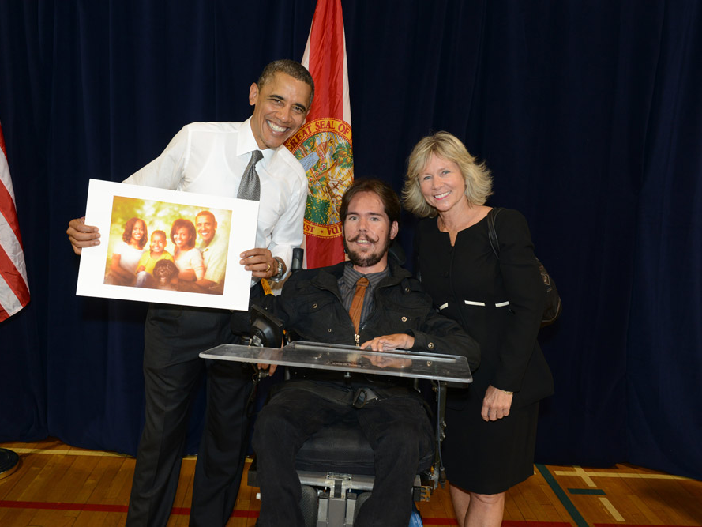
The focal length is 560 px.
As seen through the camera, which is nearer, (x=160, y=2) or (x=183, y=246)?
(x=183, y=246)

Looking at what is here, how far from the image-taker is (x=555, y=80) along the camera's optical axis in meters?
3.70

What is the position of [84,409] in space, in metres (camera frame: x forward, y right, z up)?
(3.83, -1.84, -1.01)

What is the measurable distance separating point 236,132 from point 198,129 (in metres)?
0.17

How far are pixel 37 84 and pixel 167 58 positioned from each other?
0.88m

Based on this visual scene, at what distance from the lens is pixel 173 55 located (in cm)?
361

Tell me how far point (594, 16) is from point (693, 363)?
7.75 ft

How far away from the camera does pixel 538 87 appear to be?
3.67m

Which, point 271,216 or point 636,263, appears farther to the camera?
point 636,263

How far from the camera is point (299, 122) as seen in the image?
2.62 meters

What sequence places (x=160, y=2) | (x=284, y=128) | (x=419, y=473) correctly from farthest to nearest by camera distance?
(x=160, y=2) → (x=284, y=128) → (x=419, y=473)

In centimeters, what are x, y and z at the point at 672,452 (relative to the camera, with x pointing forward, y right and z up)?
(386, 218, -128)

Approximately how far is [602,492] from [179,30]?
3975 mm

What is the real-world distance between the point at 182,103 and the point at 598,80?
2.71m

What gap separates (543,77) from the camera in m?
3.67

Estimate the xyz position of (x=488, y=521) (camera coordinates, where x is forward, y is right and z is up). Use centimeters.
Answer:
(250, 61, -114)

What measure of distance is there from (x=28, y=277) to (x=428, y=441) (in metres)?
2.99

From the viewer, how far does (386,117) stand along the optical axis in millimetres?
3658

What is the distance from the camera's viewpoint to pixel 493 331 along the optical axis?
2.38 m

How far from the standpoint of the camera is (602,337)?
3.84 meters

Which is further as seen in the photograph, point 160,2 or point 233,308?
point 160,2

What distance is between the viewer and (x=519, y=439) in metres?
2.45

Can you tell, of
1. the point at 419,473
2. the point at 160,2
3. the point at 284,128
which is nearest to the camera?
the point at 419,473
